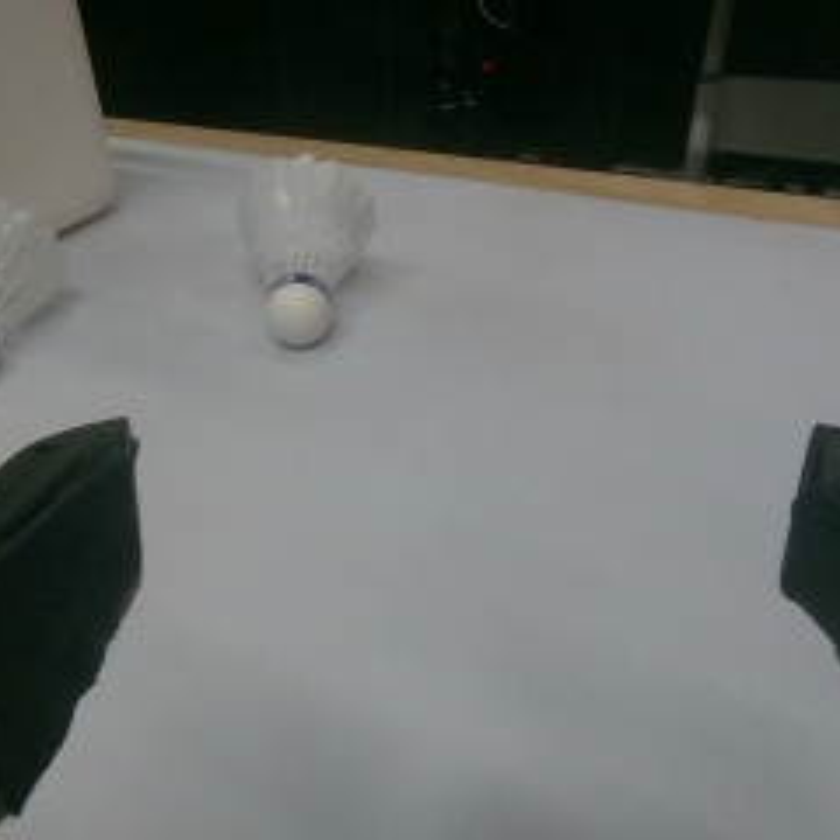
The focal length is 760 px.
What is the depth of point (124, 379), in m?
0.303
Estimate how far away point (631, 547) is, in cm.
21.8
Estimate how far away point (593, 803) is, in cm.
16.2
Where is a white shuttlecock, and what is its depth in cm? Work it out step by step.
Pixel: (306, 201)
Opposite edges: (241, 222), (349, 272)
Apparent size = √((349 - 241)² + (272 - 222)²) = 119 px
Actual size ≈ 5.3 cm
Distance = focal length × actual size / apparent size = 760 × 5.3 / 119 = 33.8 cm
